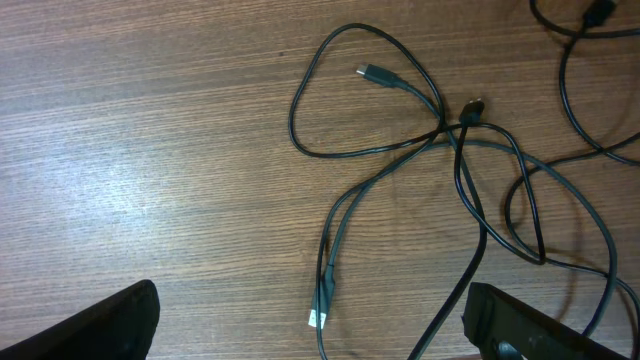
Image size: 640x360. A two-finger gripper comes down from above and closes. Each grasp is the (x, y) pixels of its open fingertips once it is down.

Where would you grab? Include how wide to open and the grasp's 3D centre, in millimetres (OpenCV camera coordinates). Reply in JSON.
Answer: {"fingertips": [[437, 186], [476, 182]], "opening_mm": 30, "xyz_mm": [108, 4, 249]}

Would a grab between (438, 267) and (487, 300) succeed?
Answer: Yes

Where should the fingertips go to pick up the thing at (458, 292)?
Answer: [[448, 271], [476, 295]]

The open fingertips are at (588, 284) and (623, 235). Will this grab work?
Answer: No

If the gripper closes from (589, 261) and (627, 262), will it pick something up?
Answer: Yes

